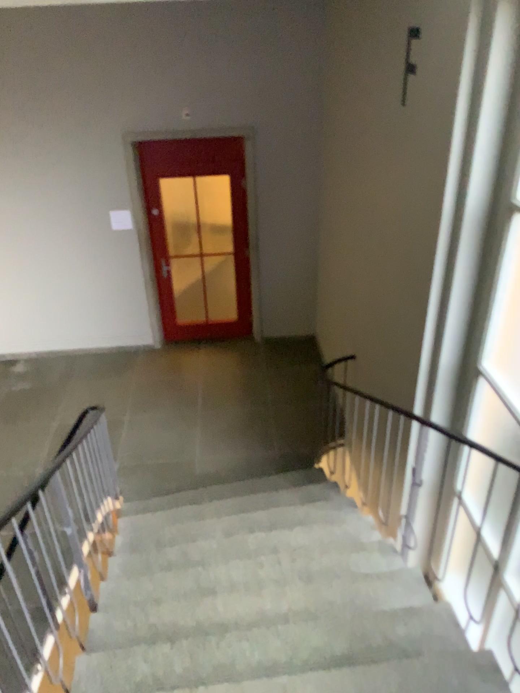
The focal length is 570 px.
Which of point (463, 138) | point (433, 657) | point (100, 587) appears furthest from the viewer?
point (100, 587)

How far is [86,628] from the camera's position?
2.58 m

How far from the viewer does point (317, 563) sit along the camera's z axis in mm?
2994

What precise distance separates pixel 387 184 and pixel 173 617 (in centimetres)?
278

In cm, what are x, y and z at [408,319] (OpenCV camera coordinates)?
(92, -12, 346)

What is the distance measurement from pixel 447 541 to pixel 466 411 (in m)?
0.82

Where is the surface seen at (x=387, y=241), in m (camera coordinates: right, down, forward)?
(0.84, -0.64, 3.72)

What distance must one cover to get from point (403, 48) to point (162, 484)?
3504 mm

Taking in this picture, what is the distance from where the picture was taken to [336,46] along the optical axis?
487 centimetres

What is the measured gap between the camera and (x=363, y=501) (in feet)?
13.0

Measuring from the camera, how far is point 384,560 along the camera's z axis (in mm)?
2971

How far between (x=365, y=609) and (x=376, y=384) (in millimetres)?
1863

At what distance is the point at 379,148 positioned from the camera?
376 centimetres

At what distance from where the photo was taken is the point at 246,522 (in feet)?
12.0

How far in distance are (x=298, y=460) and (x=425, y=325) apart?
220 cm

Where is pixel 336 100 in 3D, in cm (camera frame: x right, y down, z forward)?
(67, -208, 493)

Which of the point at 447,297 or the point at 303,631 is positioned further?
the point at 447,297

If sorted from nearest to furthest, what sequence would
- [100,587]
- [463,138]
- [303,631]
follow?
[303,631], [463,138], [100,587]

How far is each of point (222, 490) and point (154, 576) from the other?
1378 mm

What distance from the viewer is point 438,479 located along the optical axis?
3326mm

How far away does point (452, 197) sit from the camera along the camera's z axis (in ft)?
8.96

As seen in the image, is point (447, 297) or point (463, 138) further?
point (447, 297)
